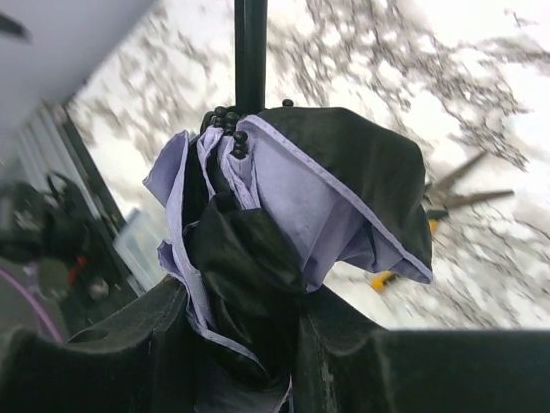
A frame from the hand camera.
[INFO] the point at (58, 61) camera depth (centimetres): 65.1
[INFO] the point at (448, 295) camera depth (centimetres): 35.6
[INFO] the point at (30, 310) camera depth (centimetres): 57.2
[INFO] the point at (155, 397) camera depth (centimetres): 6.0
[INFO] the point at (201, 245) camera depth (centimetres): 9.1
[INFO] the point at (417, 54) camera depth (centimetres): 42.2
